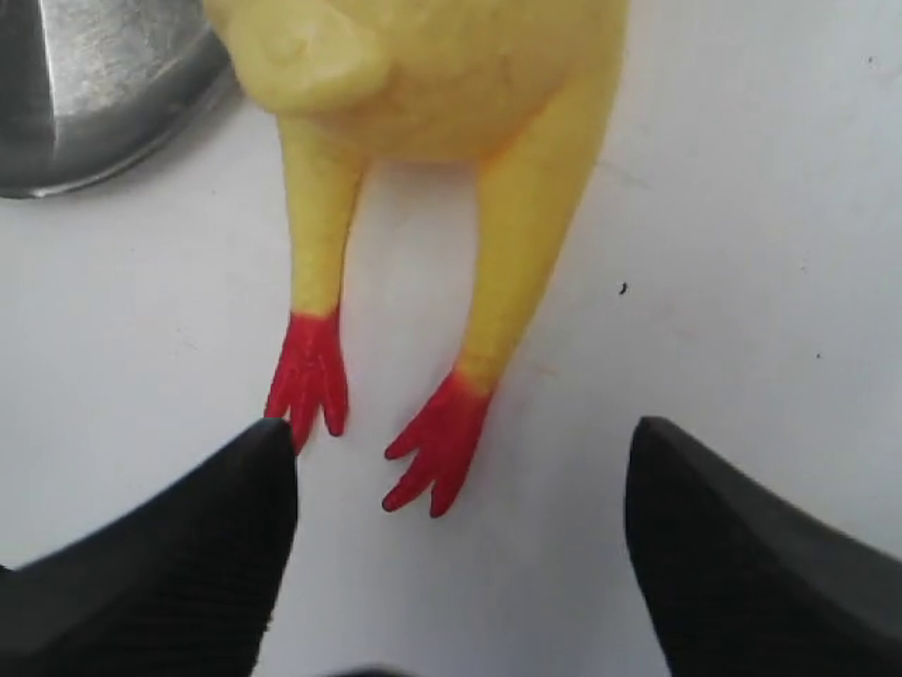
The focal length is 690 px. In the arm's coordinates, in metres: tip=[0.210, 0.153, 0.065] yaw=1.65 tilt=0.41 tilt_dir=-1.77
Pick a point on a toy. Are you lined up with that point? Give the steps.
Toy: at (502, 85)
Where the gripper would land: (560, 371)
Offset right in the picture: about -0.004 m
Offset up in the picture: about 0.072 m
Picture right, in the arm's axes = (cos(yaw), sin(yaw)) = (cos(1.65), sin(1.65)) = (-0.079, 0.997)
Picture up, in the arm's axes = (-sin(yaw), cos(yaw)) = (-0.997, -0.079)
Move = offset right * picture right + offset up * picture up = -0.004 * (-0.079, 0.997) + 0.072 * (-0.997, -0.079) = (-0.071, -0.010) m
Goal = tip + move = (0.210, 0.153) + (-0.071, -0.010) = (0.139, 0.143) m
Length of the move = sqrt((-0.071)^2 + (-0.010)^2) = 0.072 m
Lined up (within 0.02 m)? 0.072 >= 0.02, so no
